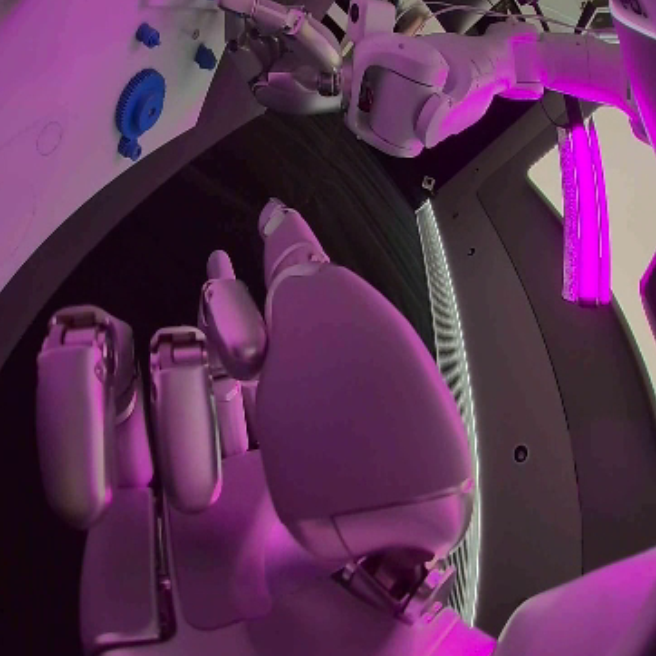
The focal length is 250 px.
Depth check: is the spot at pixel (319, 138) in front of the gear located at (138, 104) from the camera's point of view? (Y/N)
N
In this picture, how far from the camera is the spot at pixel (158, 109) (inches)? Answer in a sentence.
The distance between the lens and the spot at pixel (158, 109) is 6.5 inches.
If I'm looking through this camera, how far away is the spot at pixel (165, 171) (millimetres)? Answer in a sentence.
The depth of the spot at pixel (165, 171) is 327 millimetres.
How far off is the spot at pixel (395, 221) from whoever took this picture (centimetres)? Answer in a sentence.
In camera coordinates, the spot at pixel (395, 221) has a depth of 219.0 centimetres.
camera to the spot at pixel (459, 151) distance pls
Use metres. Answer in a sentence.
The distance from the camera to the spot at pixel (459, 151) is 2.484 metres.
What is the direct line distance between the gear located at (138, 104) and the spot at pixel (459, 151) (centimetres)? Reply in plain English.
Straight-line distance, the gear located at (138, 104) to the spot at pixel (459, 151): 333.5 centimetres.
